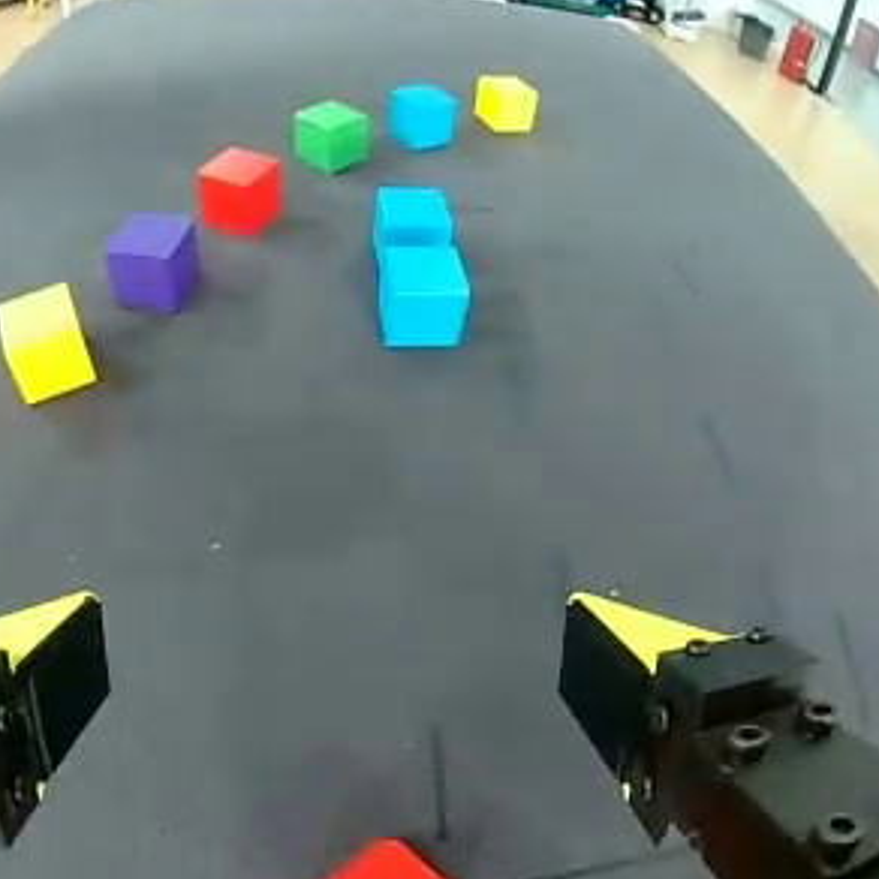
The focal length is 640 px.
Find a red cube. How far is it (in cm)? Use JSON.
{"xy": [239, 185], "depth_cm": 28.1}
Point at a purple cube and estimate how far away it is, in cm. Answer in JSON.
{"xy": [152, 251], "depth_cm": 24.4}
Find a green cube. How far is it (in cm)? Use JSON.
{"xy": [332, 133], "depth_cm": 32.9}
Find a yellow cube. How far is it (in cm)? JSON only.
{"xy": [46, 350], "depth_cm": 21.2}
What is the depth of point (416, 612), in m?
0.183
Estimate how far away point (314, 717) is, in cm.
16.0
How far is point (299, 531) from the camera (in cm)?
20.1
